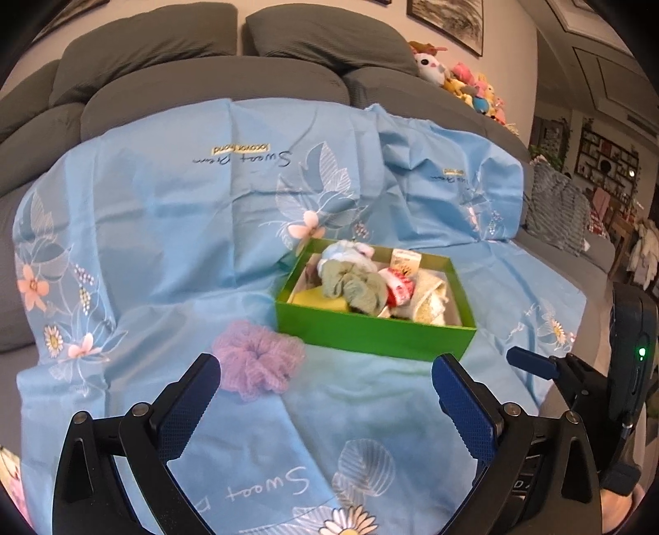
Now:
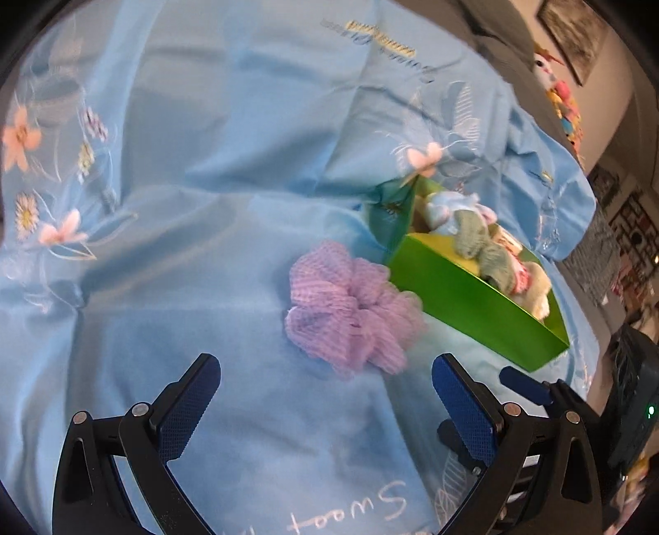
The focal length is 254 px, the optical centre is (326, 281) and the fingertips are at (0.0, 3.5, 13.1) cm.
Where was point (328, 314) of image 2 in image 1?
[235, 365]
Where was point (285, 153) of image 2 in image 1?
[205, 266]
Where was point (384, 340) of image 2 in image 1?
[264, 373]
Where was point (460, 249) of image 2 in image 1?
[326, 293]
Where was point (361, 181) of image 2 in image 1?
[264, 264]
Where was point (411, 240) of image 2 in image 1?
[278, 304]
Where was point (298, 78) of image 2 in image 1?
[192, 214]
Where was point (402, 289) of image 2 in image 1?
[291, 335]
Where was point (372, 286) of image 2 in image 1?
[263, 341]
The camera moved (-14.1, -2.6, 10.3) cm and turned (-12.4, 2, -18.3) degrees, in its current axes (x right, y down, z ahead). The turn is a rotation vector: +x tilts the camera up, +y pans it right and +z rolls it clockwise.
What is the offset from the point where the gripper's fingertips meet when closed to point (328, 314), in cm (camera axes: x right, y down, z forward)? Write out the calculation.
Match in image 1: (235, 365)
Lens distortion: too large to triangulate
Depth by eye ≈ 17.4 cm
Right of the camera = (x − centre x) × depth ÷ focal length = (328 − 326) × 17.4 ÷ 254 = 0.1 cm
Down from the camera = (y − centre y) × depth ÷ focal length = (314 − 281) × 17.4 ÷ 254 = 2.3 cm
From the fingertips = (right, down, depth) − fingertips = (0.1, 2.3, 17.4) − (0.0, 3.5, 13.1) = (0.1, -1.2, 4.3) cm
Between the fingers? no
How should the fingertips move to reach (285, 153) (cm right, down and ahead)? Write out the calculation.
Match in image 1: (205, 266)
Lens distortion: too large to triangulate
Depth by eye ≈ 26.6 cm
Right of the camera ≈ -4.8 cm
Down from the camera ≈ -14.8 cm
From the fingertips = (right, down, depth) − fingertips = (-4.8, -14.8, 26.6) − (0.0, 3.5, 13.1) = (-4.8, -18.3, 13.5) cm
Between the fingers? no
